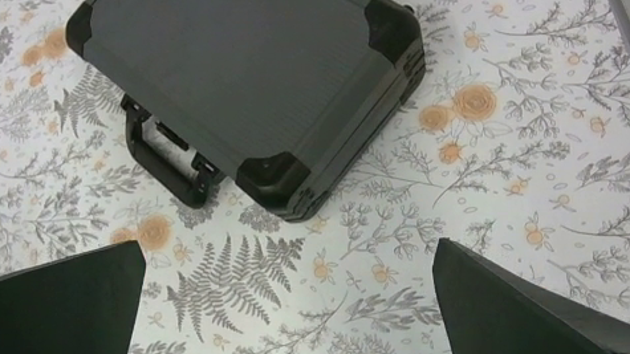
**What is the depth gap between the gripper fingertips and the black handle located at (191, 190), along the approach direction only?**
260 millimeters along the approach axis.

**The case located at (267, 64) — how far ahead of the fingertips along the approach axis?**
302 millimeters from the fingertips.

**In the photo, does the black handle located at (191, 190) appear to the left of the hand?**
yep

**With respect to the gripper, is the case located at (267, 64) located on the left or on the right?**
Looks like left.

